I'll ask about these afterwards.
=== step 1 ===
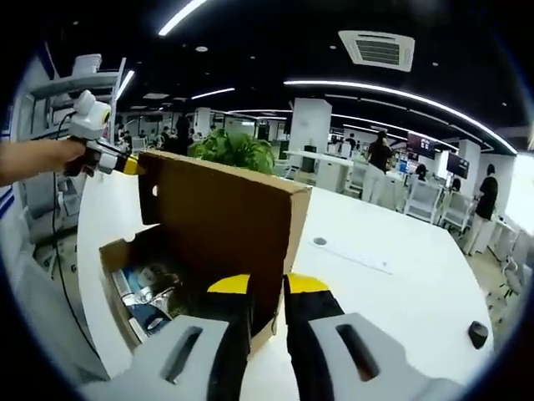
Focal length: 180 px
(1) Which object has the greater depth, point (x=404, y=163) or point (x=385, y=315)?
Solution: point (x=404, y=163)
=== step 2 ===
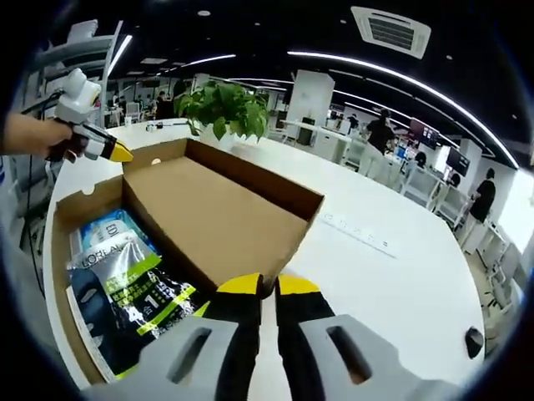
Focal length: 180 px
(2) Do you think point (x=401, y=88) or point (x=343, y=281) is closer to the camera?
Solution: point (x=343, y=281)
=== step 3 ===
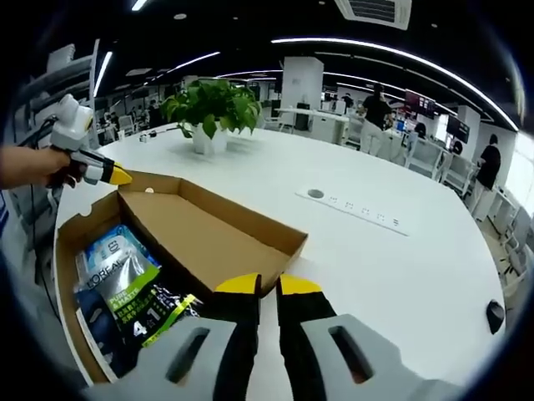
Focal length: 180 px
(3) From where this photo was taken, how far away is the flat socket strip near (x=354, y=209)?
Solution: 0.373 meters
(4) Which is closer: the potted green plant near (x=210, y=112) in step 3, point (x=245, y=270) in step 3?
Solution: point (x=245, y=270) in step 3
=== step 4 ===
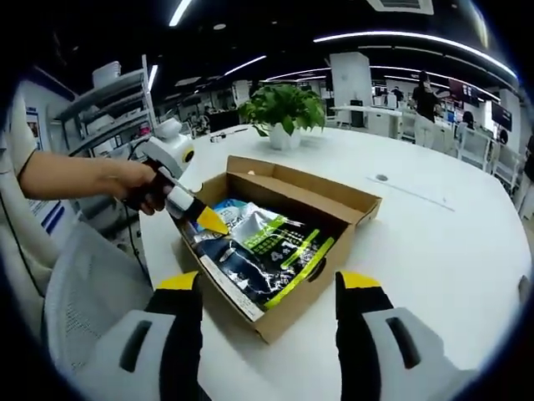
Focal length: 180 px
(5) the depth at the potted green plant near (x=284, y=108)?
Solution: 0.611 meters
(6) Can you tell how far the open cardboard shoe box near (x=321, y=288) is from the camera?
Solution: 0.184 meters
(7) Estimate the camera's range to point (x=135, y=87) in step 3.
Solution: 3.982 meters
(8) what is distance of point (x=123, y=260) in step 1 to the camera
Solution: 0.248 meters
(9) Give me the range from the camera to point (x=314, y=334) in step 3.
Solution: 0.048 meters
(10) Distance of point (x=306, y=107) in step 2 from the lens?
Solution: 5.022 meters
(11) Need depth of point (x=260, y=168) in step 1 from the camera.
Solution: 0.701 meters
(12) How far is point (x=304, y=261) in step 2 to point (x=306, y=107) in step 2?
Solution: 5.724 meters
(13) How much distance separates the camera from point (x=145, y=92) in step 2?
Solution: 4.240 meters
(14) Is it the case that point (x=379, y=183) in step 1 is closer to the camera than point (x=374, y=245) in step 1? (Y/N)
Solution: N
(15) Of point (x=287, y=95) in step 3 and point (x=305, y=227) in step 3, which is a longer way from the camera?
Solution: point (x=287, y=95) in step 3
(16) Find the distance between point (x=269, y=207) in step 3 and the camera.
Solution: 0.367 meters
